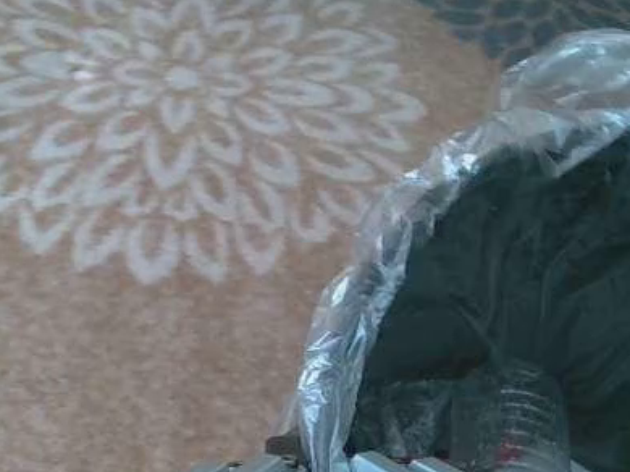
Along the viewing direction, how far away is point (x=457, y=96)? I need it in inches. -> ~25.5 inches.
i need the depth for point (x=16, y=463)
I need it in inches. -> ~14.4 inches.
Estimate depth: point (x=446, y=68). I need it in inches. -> ~26.4 inches.
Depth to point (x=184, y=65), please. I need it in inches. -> ~23.7 inches.
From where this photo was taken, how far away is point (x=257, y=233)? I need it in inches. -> ~19.8 inches.
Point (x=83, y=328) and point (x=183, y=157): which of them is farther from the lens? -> Point (x=183, y=157).
